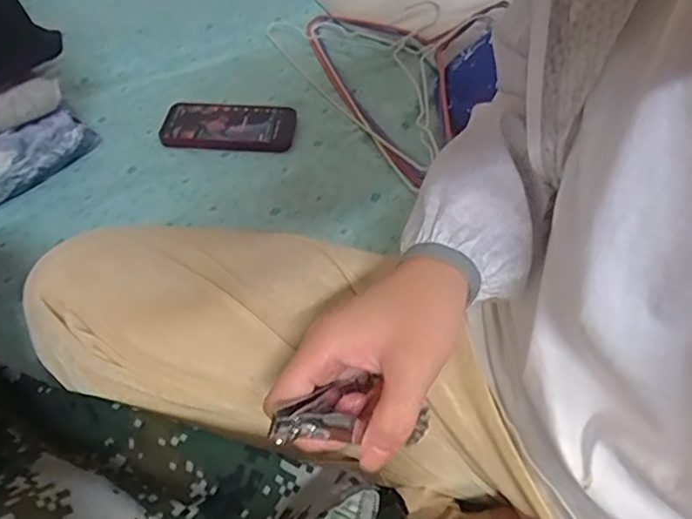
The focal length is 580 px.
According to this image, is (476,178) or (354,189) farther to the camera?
(354,189)

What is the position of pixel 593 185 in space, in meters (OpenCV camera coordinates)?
(0.103, -0.031, 0.250)

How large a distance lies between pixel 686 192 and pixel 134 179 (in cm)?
58.7

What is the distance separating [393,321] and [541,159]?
117mm

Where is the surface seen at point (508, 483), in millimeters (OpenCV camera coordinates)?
(101, 139, 367)

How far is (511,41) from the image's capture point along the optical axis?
0.389m

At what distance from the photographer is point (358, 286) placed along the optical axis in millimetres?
425

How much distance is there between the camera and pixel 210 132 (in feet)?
2.327

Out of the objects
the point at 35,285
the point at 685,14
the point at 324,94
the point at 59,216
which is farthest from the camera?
the point at 324,94

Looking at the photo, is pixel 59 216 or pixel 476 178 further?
pixel 59 216

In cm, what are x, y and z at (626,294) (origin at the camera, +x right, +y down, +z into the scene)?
(12.1, 1.5, 25.8)

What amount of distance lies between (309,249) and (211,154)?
0.983 ft

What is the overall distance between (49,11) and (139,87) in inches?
12.88

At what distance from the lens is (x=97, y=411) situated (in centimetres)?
38.4

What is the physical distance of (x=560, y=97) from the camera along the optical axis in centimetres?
27.1

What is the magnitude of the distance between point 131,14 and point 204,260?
732 mm

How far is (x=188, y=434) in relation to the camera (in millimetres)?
358

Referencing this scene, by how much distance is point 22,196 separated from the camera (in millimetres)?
646

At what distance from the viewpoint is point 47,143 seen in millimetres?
631

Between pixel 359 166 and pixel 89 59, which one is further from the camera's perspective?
pixel 89 59

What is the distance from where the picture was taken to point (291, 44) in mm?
876

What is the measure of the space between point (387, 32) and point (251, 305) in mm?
609

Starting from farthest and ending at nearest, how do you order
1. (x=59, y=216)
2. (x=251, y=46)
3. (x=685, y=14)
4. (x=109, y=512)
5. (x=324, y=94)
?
(x=251, y=46) → (x=324, y=94) → (x=59, y=216) → (x=109, y=512) → (x=685, y=14)
